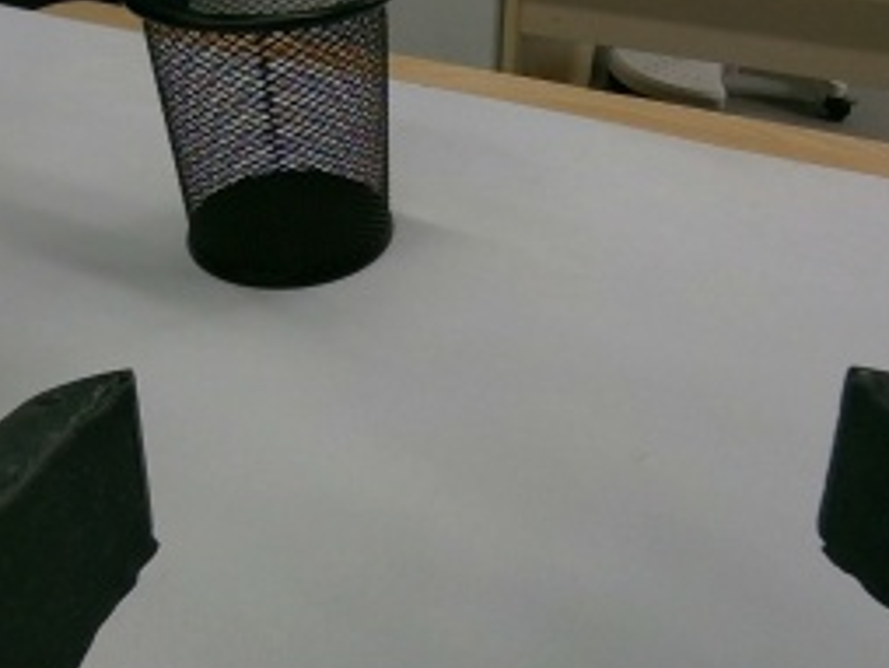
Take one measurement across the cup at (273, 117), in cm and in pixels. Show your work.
Physical size ≈ 7.6 cm
Edges: (166, 117), (386, 117)
Apparent size = 386 − 166 = 220 px
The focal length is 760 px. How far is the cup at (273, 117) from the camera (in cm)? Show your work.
Depth = focal length × physical size / apparent size = 760 × 7.6 / 220 = 26.3 cm
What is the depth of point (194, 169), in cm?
26.7
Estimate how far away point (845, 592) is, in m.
0.183
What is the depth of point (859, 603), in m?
0.180
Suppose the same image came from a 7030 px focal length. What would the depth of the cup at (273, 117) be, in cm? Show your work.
Depth = focal length × physical size / apparent size = 7030 × 7.6 / 220 = 242.9 cm
